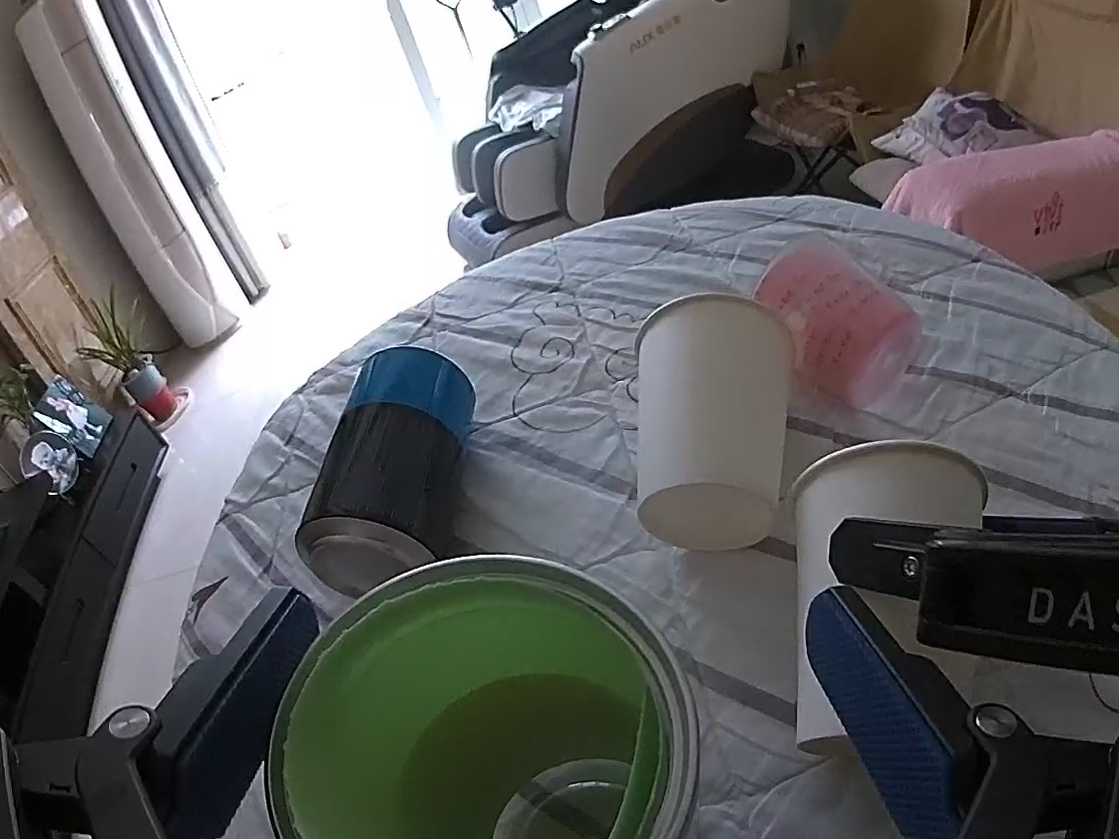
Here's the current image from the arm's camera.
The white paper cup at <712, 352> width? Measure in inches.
About 2.3 in across.
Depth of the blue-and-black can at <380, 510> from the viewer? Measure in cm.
Estimated at 22.8 cm.
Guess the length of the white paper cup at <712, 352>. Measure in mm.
It comes to about 102 mm.
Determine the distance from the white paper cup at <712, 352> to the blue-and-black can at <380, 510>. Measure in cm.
About 14.2 cm, straight-line.
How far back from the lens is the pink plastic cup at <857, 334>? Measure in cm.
Maybe 23.9 cm.
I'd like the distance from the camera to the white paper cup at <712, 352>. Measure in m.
0.233 m or so.
